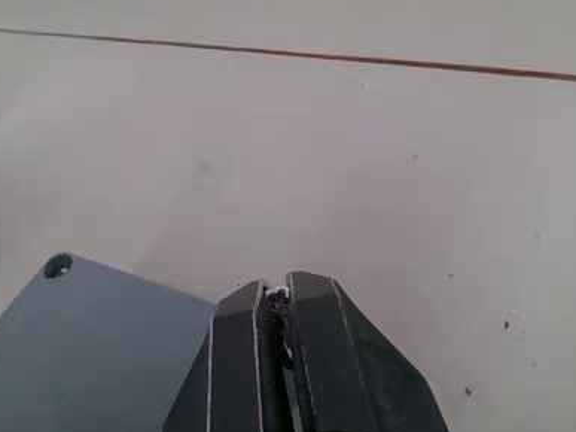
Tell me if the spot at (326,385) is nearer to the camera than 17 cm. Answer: Yes.
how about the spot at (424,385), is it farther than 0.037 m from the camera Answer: Yes.
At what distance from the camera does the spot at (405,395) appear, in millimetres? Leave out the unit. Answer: 67
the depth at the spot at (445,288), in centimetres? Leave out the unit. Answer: 17.6
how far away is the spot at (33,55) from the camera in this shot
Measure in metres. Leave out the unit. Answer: 0.307
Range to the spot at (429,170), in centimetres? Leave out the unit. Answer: 21.2
